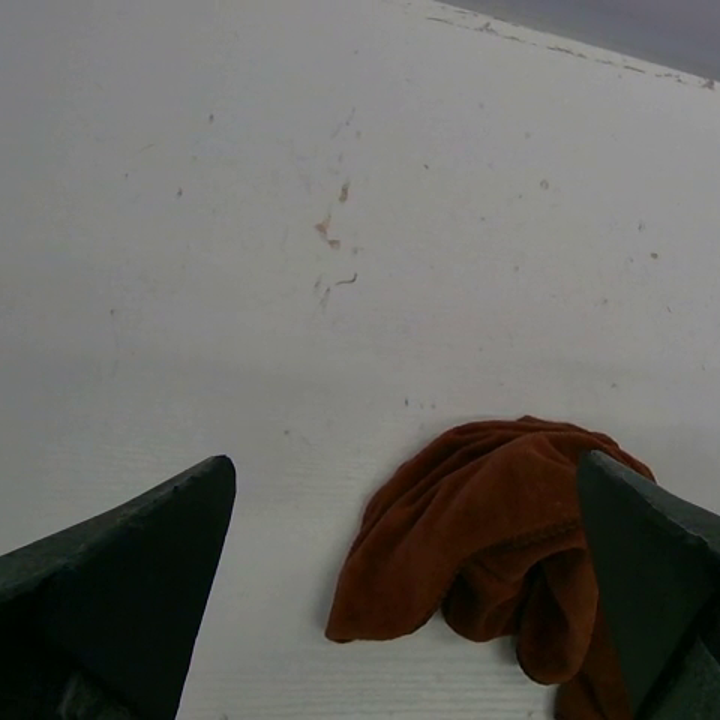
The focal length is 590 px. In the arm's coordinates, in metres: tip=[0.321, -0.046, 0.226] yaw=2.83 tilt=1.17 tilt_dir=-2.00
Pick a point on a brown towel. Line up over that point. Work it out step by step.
Brown towel: pixel (470, 533)
Going straight down, the gripper lands at: (320, 514)
Offset right in the picture ≈ 0.070 m
Offset up in the picture ≈ -0.012 m
Picture right, in the arm's axes = (cos(yaw), sin(yaw)) = (cos(2.83), sin(2.83)) = (-0.952, 0.307)
Picture up, in the arm's axes = (-sin(yaw), cos(yaw)) = (-0.307, -0.952)
Move = offset right × picture right + offset up × picture up = 0.070 × (-0.952, 0.307) + (-0.012) × (-0.307, -0.952) = (-0.063, 0.033) m
Target = tip + move = (0.321, -0.046) + (-0.063, 0.033) = (0.258, -0.013) m
Length of the move = √((-0.063)² + 0.033²) = 0.071 m
Lined up already (within 0.02 m)? 0.071 ≥ 0.02, so no
